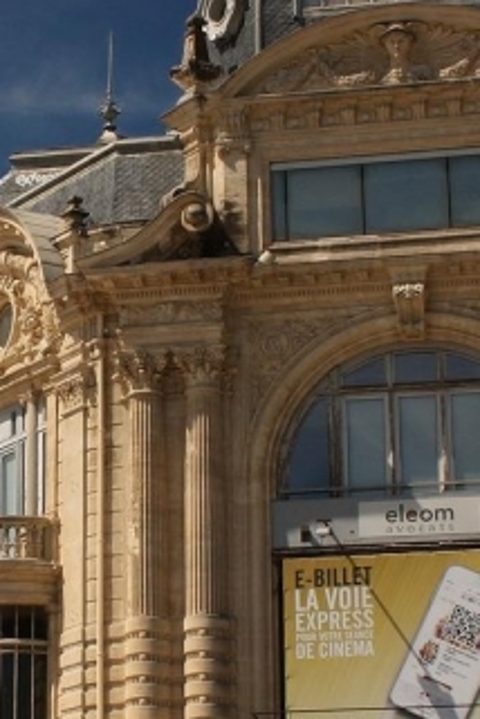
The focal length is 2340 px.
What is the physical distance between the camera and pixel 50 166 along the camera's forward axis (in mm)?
45850

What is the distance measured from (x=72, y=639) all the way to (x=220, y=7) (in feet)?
39.5

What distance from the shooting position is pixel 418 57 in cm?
3925

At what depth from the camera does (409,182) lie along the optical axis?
128 ft

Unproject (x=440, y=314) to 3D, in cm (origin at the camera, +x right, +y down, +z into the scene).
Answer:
(327, -73, 3825)

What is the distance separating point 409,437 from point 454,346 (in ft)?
5.57

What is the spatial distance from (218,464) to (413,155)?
240 inches

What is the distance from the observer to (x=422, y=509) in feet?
123

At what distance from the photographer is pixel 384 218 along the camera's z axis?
38872mm

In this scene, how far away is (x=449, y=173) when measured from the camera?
1529 inches

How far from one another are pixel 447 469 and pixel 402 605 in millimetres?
2343

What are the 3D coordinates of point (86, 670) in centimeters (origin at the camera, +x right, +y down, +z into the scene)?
(-249, 506, 3785)

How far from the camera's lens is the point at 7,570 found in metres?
39.0

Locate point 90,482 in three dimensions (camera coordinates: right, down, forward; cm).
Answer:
(-246, 204, 3860)

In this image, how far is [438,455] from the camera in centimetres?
3777

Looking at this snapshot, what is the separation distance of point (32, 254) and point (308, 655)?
920 cm

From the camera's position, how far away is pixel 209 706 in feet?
120

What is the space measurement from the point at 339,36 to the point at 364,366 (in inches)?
220
